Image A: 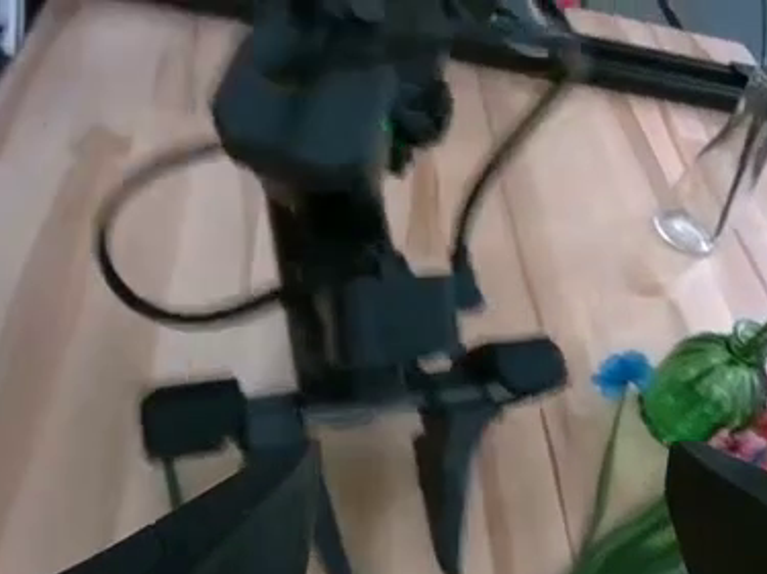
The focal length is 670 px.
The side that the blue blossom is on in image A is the right.
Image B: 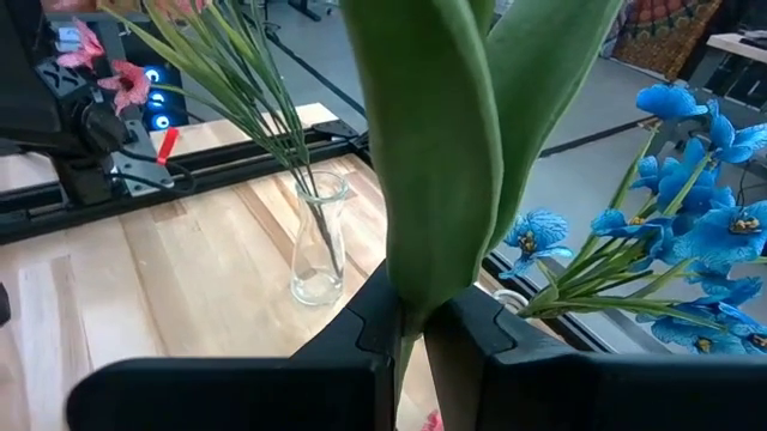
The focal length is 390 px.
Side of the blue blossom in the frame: right.
